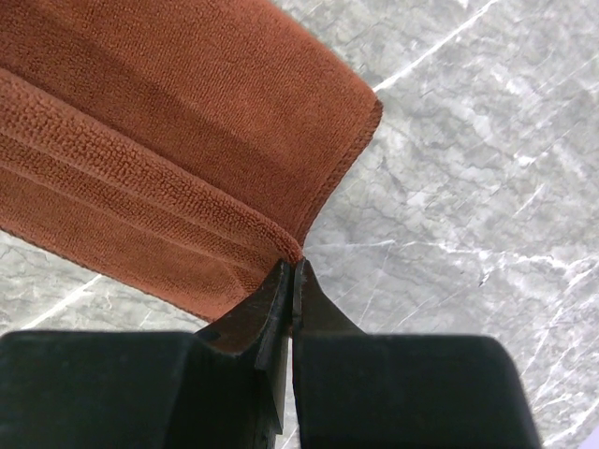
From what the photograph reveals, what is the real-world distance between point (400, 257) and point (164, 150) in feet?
0.491

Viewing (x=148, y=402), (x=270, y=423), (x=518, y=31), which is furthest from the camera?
(x=518, y=31)

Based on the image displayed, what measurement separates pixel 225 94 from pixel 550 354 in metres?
0.329

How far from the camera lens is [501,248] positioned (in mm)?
251

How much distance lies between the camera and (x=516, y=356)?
0.972ft

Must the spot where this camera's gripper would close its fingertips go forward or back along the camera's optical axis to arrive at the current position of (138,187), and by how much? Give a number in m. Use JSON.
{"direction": "back", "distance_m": 0.021}

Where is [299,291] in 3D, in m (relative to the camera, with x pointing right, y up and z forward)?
(-0.002, -0.020, 0.107)

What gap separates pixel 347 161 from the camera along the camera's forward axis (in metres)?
0.186

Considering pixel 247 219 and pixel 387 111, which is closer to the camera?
pixel 247 219

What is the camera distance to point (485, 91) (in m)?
0.208

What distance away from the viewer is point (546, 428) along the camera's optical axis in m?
0.345

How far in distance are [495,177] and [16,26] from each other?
0.817 feet

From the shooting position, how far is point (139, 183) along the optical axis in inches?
5.02

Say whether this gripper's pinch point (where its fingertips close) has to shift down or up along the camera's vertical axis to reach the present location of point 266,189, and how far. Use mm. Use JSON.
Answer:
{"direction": "up", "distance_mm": 34}

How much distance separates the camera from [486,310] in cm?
26.8

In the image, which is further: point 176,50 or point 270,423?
point 176,50

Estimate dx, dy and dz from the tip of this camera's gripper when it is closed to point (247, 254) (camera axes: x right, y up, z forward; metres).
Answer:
(-0.018, 0.006, -0.005)

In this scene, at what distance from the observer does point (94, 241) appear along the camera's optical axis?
0.157 meters

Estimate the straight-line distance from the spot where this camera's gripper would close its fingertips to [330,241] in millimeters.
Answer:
67

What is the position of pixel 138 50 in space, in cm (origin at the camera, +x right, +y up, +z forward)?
(-6.7, 6.9, 14.5)

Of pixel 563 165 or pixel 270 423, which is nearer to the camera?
pixel 270 423

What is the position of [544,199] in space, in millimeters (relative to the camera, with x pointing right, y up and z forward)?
(161, 15, 247)

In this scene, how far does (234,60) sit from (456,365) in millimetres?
155

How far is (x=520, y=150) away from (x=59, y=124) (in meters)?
0.241

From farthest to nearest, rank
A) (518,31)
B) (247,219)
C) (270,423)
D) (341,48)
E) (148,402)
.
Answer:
(518,31) → (341,48) → (247,219) → (270,423) → (148,402)

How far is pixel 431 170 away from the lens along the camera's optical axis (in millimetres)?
216

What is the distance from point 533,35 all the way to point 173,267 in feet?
0.746
